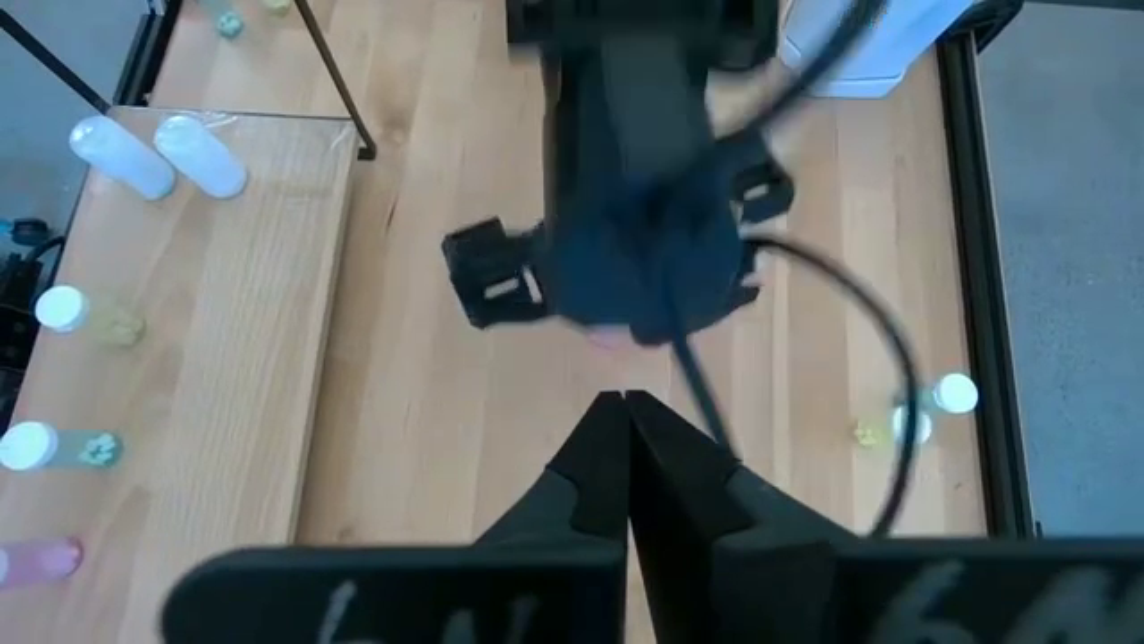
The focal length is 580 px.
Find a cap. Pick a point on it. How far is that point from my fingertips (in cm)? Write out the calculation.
Where the fingertips would meet: pixel (626, 421), depth ≈ 10.9 cm
Cap: pixel (29, 444), depth ≈ 32.4 cm
Ahead = object depth - fingertip depth = 32.4 - 10.9 = 21.5 cm
Right of the fingertips ≈ -31.5 cm
Down from the fingertips ≈ 5.1 cm
Straight-line distance = √(ahead² + right² + down²) = √(21.5² + (-31.5)² + 5.1²) = 38.5 cm
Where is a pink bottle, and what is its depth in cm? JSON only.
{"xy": [42, 560], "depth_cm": 34.4}
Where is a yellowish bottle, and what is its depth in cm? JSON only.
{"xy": [68, 312], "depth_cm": 34.6}
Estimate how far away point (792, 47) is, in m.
0.51
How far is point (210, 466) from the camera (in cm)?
38.4
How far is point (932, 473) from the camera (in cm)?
43.9
